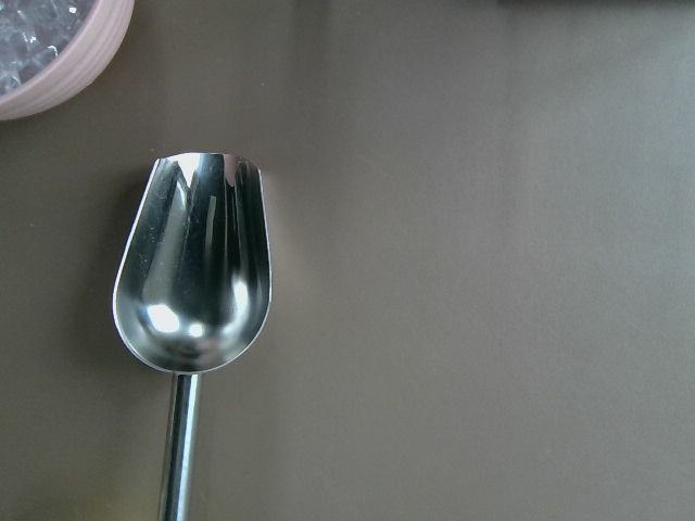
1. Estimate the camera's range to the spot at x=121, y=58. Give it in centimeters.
35.4 cm
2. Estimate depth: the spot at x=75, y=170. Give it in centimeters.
35.5 cm
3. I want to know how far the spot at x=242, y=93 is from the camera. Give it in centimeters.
35.4 cm
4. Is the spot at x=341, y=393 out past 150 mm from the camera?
yes
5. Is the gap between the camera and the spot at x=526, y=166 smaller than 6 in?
no
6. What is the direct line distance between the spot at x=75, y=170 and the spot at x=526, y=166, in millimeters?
319 mm
